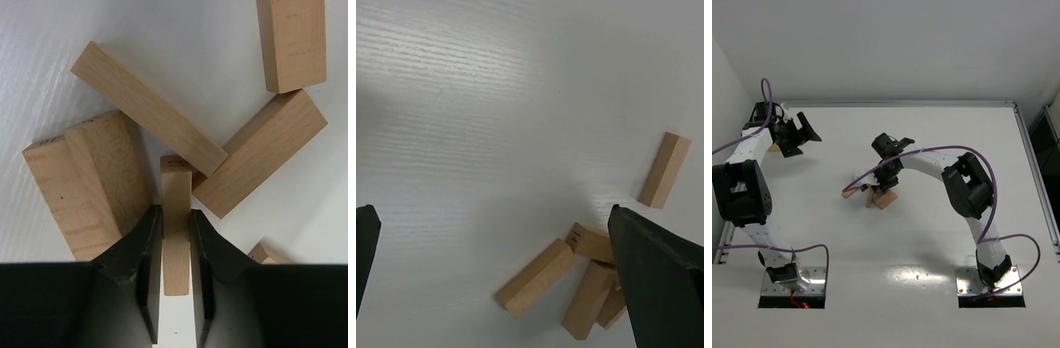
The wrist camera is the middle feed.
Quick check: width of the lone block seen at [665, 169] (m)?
about 0.028 m
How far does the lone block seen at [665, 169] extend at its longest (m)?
about 0.074 m
